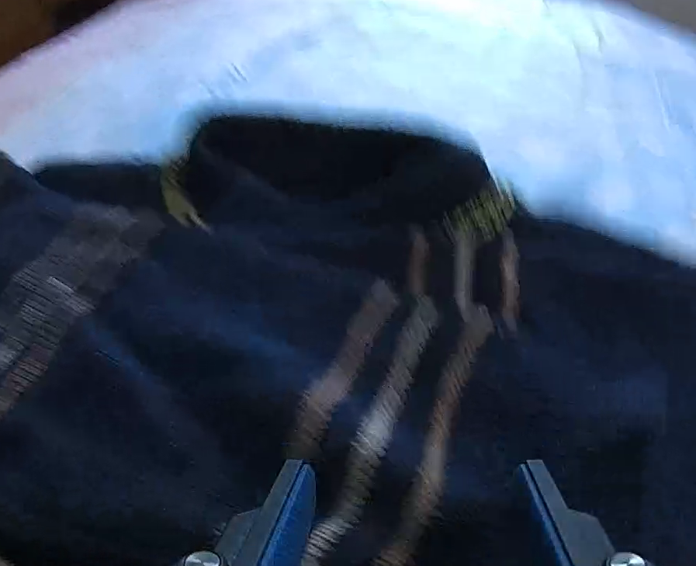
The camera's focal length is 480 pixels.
> Depth to the sweater at (250, 356), please. Answer in cm. Reply in plain English.
From where the picture was taken, the sweater at (250, 356) is about 15.0 centimetres away.
> At what distance from the camera does the surface at (224, 154) appear? Answer in cm. Reply in plain English.
Along the camera's viewing axis, the surface at (224, 154) is 21.2 centimetres out.
> What's the extra depth of the surface at (269, 335) beyond the surface at (592, 432)? Answer in cm. Reply in plain English.
The range offset of the surface at (269, 335) beyond the surface at (592, 432) is 2.9 centimetres.
